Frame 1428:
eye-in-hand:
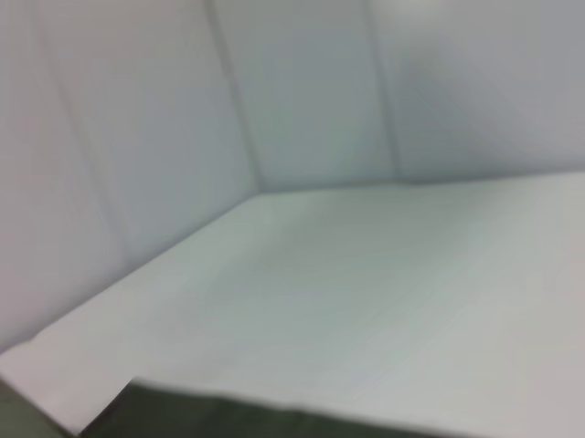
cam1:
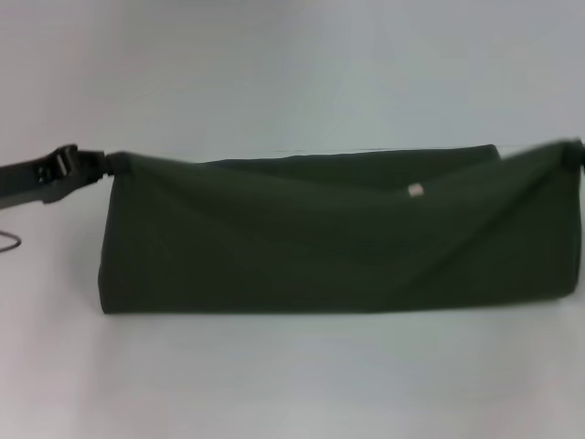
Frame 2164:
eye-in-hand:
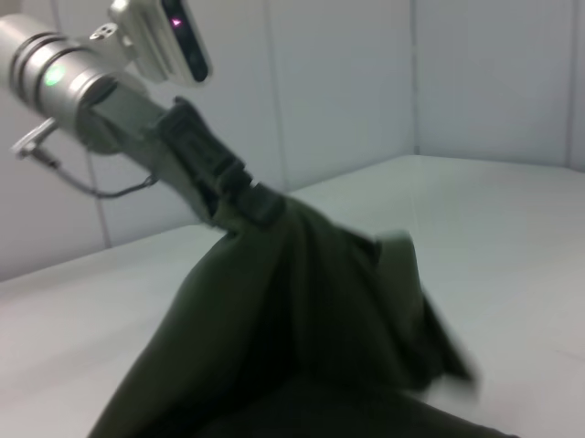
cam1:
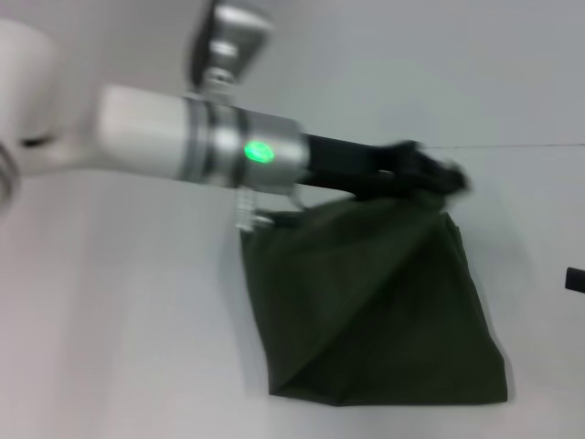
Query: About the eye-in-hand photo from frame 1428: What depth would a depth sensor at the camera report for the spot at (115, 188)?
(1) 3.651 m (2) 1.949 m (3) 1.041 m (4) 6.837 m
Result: 3
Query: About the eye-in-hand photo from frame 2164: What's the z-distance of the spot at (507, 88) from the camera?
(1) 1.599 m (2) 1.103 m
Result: 2
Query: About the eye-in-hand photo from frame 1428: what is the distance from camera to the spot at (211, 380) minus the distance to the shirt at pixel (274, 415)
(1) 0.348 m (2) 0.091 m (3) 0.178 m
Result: 2
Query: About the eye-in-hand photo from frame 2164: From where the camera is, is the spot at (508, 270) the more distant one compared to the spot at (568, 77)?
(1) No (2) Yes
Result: 1
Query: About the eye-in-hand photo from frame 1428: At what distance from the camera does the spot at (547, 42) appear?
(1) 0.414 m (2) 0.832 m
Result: 2
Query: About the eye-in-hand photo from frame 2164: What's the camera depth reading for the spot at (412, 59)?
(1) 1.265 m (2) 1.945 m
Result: 1
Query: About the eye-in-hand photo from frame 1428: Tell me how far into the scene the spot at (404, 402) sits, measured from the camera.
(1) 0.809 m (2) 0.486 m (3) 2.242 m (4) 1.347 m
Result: 2
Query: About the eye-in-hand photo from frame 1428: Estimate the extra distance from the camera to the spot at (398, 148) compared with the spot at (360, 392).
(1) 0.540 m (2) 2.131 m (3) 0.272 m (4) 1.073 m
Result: 1
